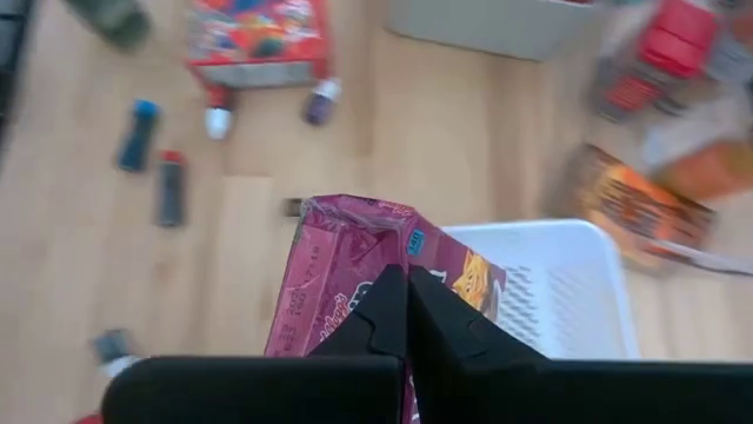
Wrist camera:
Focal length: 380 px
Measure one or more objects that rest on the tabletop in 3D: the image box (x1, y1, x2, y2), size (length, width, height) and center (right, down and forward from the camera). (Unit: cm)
1. black marker with red cap: [158, 151, 185, 227], [6.6, 1.9, 1.5], [-17.5, -1.9, 33.0] cm
2. blue marker: [118, 100, 160, 172], [6.6, 1.7, 1.7], [-21.2, -6.6, 34.0] cm
3. purple marker: [305, 78, 341, 126], [4.8, 2.1, 1.7], [-4.9, -10.2, 35.6] cm

